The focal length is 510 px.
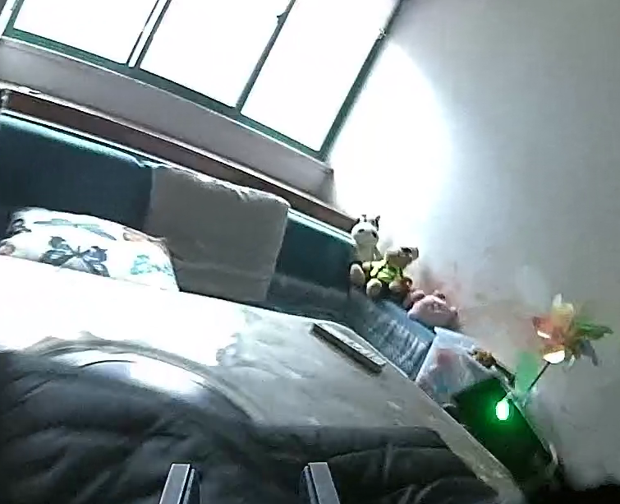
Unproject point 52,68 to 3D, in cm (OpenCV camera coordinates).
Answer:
(-132.2, -104.2, 233.4)

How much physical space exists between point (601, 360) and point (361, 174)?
76.43 inches

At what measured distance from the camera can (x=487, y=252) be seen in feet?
7.98

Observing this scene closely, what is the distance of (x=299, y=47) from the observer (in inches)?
127.12

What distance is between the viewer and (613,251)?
1916mm

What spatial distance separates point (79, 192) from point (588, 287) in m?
2.19

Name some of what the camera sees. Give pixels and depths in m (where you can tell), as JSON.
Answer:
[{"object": "green light", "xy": [500, 412]}, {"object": "white cushion", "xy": [221, 243], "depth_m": 2.288}, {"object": "remote", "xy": [348, 346], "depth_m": 1.005}]

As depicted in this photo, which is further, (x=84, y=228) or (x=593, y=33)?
(x=593, y=33)

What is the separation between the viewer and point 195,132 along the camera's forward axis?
115.69 inches

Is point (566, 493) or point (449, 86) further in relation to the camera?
point (449, 86)

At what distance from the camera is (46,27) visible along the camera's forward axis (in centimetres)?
235.1

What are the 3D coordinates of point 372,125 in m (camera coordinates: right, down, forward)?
(0.428, -0.857, 3.316)

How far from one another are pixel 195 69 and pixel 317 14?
3.050 feet

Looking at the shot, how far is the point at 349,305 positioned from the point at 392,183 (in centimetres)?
82.1

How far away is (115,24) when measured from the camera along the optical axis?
256.8cm

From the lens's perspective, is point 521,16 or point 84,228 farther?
point 521,16

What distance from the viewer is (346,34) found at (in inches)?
131.71

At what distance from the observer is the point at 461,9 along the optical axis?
2976mm
